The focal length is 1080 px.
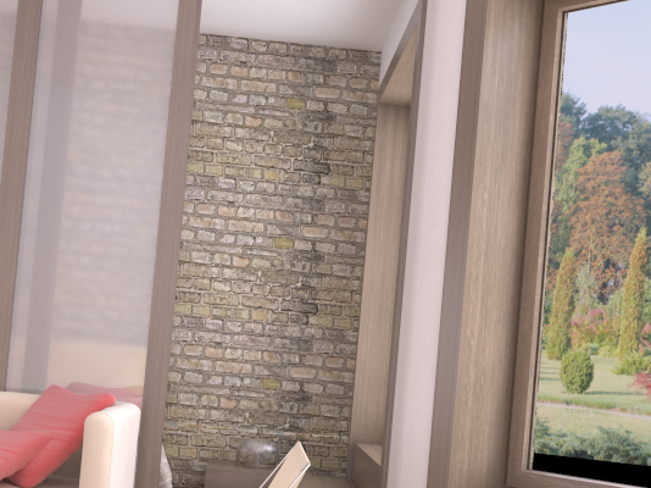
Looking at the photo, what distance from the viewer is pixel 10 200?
477cm

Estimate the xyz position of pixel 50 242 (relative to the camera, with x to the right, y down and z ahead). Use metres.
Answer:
(-1.21, -0.01, 4.78)

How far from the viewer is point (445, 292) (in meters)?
4.67

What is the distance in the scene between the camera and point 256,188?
25.3 feet

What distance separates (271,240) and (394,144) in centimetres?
111

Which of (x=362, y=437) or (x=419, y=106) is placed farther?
(x=362, y=437)

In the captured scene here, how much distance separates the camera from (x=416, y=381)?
476 centimetres

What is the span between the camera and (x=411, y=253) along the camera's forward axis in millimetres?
5152

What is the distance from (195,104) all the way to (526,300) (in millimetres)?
3664

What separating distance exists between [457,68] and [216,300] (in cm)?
330

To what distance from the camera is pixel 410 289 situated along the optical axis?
507cm

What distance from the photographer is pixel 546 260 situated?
15.7ft

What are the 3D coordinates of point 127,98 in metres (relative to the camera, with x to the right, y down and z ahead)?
(-0.88, -0.64, 4.86)

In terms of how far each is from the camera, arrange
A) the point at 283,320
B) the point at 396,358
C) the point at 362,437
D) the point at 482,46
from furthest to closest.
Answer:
the point at 283,320
the point at 362,437
the point at 396,358
the point at 482,46

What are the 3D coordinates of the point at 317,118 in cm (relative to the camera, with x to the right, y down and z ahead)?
(-6, -88, 779)

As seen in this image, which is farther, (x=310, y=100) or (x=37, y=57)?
(x=310, y=100)

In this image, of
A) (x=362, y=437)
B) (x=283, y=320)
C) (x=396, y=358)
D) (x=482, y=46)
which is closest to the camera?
(x=482, y=46)

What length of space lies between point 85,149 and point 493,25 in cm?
186

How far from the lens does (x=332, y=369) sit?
25.0 feet

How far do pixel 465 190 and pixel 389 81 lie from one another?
2262 millimetres

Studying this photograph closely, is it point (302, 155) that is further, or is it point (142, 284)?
point (302, 155)

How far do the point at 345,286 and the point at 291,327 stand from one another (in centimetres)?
48

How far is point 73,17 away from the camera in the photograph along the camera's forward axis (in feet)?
16.0
